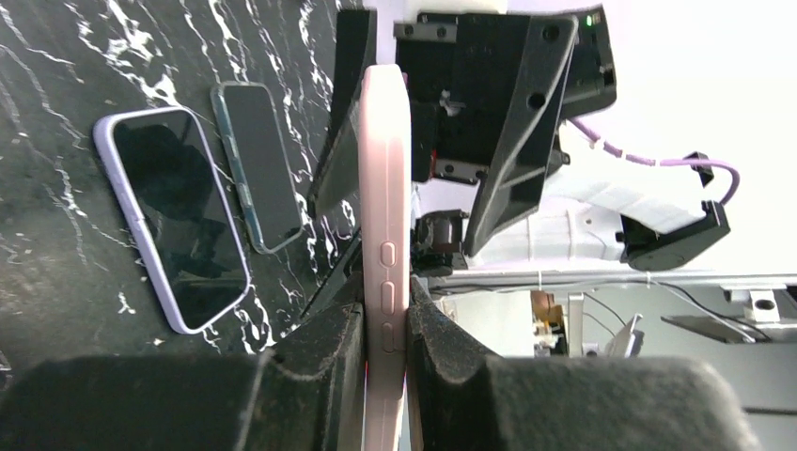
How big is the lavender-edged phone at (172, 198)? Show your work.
Actual size ≈ 15.1 cm
Opposite edges: (138, 111), (220, 315)
Size in pixels = √((220 - 138)² + (315 - 111)²) = 220 px
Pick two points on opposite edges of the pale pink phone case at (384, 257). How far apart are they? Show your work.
Actual size ≈ 1.2 cm
Opposite edges: (363, 257), (408, 257)
Size in pixels = 408 - 363 = 45 px
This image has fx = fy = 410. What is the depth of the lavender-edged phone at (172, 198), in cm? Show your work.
Depth = focal length · actual size / size in pixels = 410 · 15.1 / 220 = 28.1 cm
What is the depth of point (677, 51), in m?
0.62
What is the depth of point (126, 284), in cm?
24.8
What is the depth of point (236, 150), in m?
0.34
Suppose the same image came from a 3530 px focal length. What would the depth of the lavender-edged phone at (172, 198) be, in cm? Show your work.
Depth = focal length · actual size / size in pixels = 3530 · 15.1 / 220 = 242.3 cm
